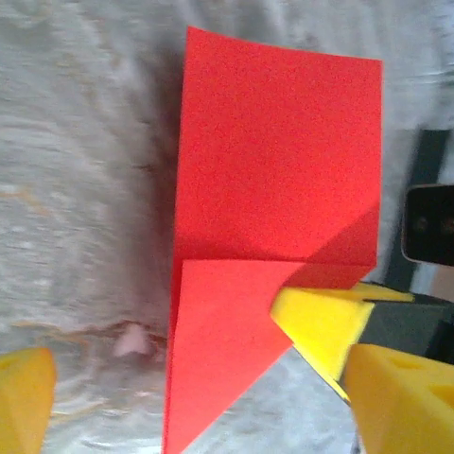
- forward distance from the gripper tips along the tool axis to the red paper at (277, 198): 8.8 centimetres
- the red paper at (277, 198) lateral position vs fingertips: 3.6 centimetres right
